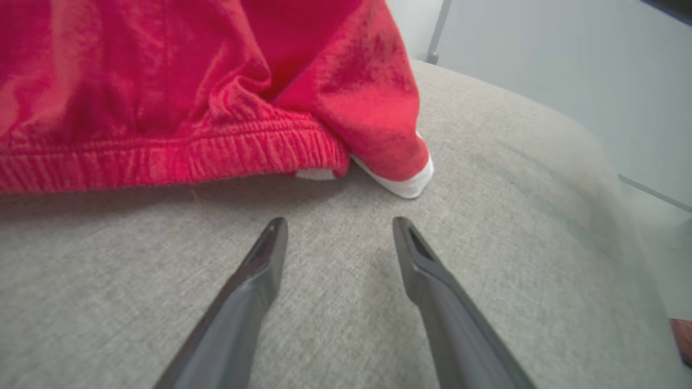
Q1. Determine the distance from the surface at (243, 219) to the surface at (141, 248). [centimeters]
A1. 4

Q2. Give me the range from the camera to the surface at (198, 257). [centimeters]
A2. 10

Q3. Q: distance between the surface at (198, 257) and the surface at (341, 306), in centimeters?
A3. 6

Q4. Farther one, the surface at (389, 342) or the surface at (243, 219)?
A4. surface at (243, 219)

